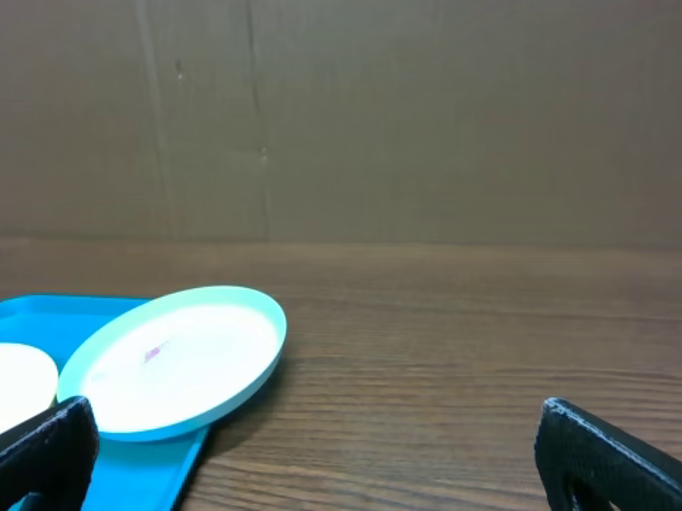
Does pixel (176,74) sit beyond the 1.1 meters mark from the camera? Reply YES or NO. NO
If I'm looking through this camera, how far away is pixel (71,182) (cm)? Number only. 65.6
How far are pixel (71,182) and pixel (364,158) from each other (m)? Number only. 0.432
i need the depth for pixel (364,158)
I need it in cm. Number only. 60.1
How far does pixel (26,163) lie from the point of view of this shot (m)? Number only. 0.652
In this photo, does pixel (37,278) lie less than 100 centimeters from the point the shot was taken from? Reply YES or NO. YES
